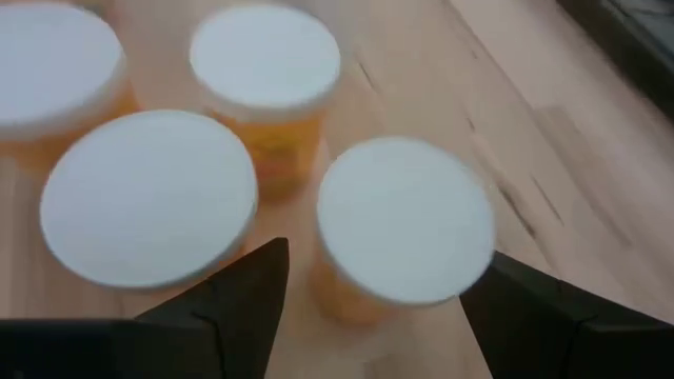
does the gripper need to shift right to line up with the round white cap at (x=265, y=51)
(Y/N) N
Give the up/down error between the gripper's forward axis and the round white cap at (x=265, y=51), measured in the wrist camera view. 59 millimetres up
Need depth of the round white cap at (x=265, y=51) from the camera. 101 millimetres
